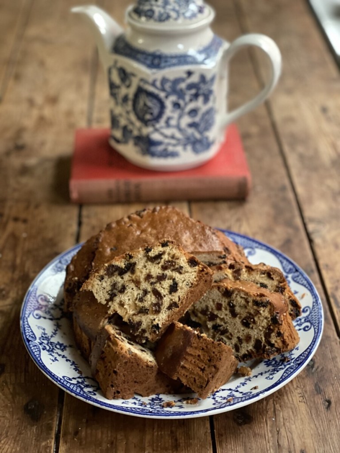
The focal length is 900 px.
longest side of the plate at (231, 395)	0.25 meters
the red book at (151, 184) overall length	0.21 meters
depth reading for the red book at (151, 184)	1.04 meters
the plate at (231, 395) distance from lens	0.73 meters
